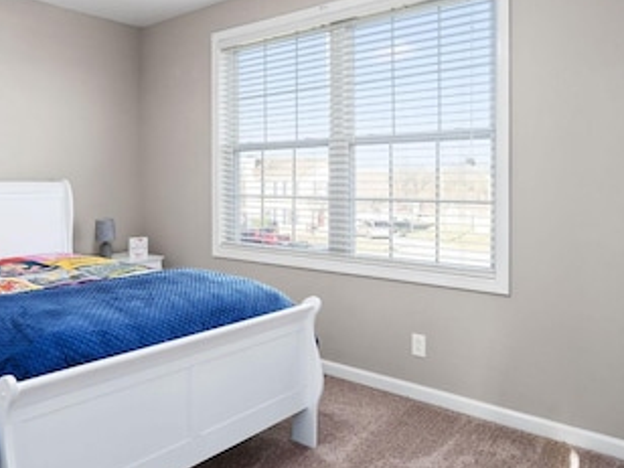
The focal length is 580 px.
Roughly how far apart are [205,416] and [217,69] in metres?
2.74

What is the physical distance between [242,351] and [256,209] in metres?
1.90

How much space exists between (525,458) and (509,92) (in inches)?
68.0

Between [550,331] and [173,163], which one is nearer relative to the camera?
[550,331]

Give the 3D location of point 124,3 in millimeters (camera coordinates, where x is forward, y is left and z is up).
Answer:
(4017, 1404, 1740)

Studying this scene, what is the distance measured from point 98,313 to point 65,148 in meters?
2.54

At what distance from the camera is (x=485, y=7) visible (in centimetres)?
318

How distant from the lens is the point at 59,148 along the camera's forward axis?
13.5 feet

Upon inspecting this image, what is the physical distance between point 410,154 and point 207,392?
189 centimetres

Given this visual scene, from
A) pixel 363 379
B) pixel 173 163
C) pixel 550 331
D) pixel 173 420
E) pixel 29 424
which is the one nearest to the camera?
pixel 29 424

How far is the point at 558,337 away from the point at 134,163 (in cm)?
329

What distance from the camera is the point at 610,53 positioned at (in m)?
2.86

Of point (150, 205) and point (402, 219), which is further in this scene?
point (150, 205)

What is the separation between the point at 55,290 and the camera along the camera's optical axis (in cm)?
243

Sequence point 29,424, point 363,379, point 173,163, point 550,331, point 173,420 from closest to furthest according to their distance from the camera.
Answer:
point 29,424, point 173,420, point 550,331, point 363,379, point 173,163

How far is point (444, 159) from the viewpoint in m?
3.40

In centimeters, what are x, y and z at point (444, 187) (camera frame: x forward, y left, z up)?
(341, -70, 27)

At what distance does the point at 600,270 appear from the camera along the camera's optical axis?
2.98 m

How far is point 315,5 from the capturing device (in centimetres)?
369

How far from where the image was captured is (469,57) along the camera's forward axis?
326 cm

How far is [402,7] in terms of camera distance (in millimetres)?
3399

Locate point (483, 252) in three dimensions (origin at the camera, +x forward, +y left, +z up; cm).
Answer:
(333, -86, -8)
